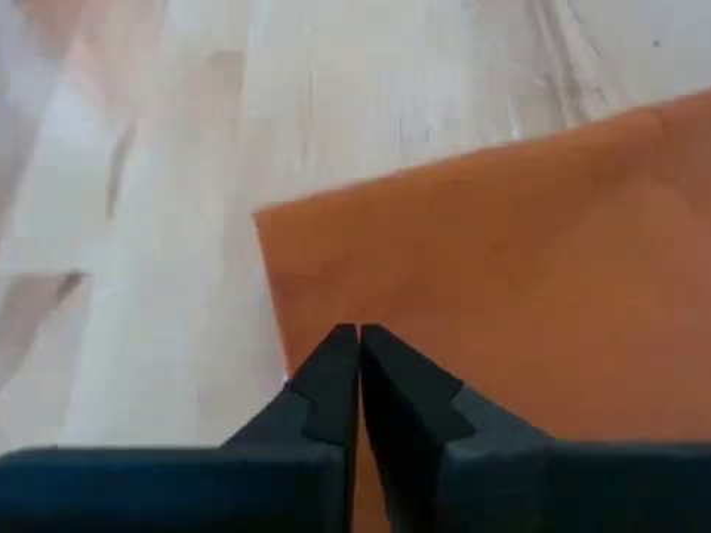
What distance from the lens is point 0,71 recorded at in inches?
8.29

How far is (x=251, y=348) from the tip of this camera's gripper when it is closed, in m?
0.047

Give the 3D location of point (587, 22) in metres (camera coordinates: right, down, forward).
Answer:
(0.087, -0.092, 0.188)

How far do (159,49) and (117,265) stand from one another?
0.107 m

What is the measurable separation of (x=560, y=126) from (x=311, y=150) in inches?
3.36

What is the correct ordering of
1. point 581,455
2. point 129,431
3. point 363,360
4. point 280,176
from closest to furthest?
point 581,455 → point 363,360 → point 129,431 → point 280,176

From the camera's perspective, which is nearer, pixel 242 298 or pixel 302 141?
pixel 242 298

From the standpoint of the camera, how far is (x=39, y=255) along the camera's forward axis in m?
0.164

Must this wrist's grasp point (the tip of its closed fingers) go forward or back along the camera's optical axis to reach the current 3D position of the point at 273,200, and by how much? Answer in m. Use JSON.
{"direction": "forward", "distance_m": 0.055}

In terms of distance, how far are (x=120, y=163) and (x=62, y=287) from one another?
0.174ft

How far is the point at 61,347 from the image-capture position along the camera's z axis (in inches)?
5.80

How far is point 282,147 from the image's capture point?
175mm

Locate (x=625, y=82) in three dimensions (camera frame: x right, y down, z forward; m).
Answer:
(0.093, -0.064, 0.174)

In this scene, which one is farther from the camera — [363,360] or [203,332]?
[203,332]

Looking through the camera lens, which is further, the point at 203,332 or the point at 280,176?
the point at 280,176

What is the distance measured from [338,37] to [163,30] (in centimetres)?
8.2

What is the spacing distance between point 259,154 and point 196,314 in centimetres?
6.4

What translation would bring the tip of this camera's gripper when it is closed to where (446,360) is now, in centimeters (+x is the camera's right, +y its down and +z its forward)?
(2.3, 0.7, 2.3)

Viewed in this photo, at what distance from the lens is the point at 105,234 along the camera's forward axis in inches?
6.49

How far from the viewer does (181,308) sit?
0.150m

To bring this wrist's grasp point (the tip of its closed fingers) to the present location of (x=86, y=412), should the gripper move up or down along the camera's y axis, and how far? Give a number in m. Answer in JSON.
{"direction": "down", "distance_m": 0.025}

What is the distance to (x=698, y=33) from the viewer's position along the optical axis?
181 mm

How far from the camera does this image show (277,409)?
66mm

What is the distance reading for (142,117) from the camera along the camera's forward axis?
0.619ft

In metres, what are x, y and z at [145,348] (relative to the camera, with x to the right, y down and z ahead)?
(-0.065, 0.026, 0.145)

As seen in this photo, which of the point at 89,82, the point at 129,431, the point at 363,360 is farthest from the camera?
the point at 89,82
